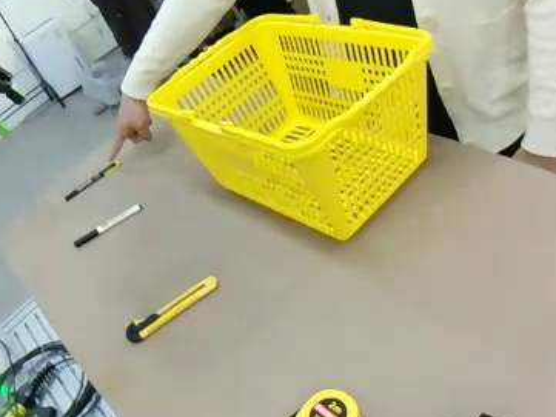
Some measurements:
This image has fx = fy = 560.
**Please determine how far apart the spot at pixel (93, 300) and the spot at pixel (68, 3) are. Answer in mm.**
4139 millimetres.

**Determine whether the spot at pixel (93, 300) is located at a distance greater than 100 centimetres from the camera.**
No.

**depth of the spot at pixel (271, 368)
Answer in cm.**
61.2 centimetres.

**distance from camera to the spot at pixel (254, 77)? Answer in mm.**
893 millimetres.

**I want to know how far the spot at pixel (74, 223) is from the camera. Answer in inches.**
39.1 inches.

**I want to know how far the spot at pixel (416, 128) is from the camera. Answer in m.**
0.707 metres.

